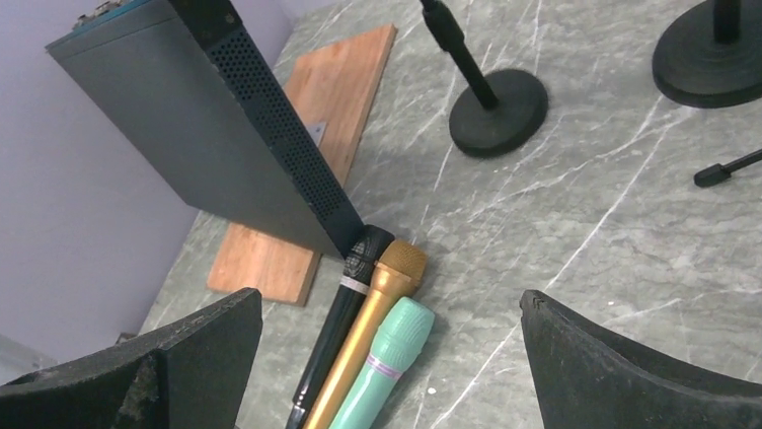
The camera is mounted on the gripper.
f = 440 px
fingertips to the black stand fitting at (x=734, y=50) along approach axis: 261mm
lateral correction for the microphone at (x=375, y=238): left
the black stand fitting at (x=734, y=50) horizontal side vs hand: right
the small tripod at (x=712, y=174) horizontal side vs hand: right
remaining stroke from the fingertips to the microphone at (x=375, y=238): 218mm
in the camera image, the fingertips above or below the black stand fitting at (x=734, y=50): below
